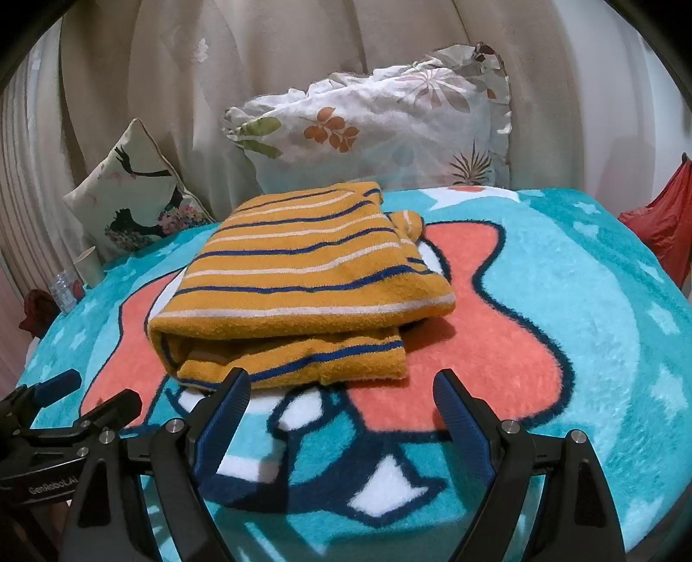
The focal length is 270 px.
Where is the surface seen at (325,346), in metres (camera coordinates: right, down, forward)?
(-0.009, 0.028, 0.150)

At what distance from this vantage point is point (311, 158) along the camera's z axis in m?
0.381

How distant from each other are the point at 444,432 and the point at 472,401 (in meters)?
0.050

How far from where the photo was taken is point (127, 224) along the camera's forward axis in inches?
16.56

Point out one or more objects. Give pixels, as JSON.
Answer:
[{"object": "blanket", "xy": [583, 302]}]

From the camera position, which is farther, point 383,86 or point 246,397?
point 383,86

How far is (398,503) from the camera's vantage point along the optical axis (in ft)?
0.307

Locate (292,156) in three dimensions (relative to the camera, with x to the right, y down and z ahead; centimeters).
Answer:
(-7.9, -22.7, 38.3)

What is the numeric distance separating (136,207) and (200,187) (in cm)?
14.8

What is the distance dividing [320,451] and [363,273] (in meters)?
0.106

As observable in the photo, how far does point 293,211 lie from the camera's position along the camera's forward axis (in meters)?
0.225

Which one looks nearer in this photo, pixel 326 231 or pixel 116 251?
pixel 326 231

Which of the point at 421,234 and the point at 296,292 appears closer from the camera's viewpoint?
the point at 296,292

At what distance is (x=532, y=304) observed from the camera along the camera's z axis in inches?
6.62

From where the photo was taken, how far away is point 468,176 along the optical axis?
37.9cm

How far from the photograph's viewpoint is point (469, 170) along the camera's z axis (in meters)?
0.370

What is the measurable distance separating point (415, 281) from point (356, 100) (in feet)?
1.091

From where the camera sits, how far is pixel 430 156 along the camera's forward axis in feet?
1.174
